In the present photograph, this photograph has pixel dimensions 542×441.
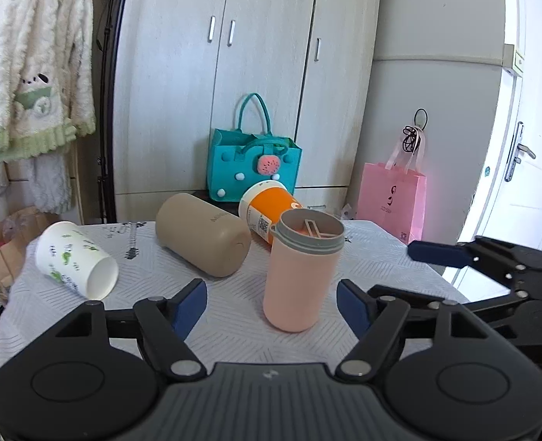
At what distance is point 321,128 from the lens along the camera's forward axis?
46.25 inches

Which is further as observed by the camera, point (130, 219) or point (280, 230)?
point (130, 219)

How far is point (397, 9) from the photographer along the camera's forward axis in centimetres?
94.0

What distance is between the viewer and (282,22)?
35.34 inches

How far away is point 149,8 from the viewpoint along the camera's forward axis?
696mm

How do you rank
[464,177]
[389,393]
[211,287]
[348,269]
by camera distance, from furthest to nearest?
[464,177] → [348,269] → [211,287] → [389,393]

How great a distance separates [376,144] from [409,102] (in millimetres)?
258

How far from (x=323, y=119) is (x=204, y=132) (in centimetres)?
50.5

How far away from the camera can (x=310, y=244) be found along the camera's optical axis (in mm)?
225

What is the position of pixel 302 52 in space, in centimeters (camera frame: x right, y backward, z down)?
(12.5, -98.5, -64.9)

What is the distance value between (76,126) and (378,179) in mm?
1100

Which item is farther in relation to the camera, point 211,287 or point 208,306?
point 211,287

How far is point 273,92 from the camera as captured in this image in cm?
101.8

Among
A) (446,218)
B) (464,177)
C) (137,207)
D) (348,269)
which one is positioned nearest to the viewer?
(348,269)

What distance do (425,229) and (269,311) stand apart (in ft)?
2.89

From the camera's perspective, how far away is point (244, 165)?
0.89 metres

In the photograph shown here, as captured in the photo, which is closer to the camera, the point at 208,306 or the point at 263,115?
the point at 208,306

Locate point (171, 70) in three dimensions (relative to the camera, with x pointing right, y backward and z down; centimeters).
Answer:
(-33.0, -83.4, -50.1)

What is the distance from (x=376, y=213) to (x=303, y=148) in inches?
15.80

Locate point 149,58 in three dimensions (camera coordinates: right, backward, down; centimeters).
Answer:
(-39.7, -78.3, -53.0)

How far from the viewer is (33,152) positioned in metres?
0.49

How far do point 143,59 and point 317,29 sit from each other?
2.208 ft

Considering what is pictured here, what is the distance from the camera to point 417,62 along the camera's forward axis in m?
0.92
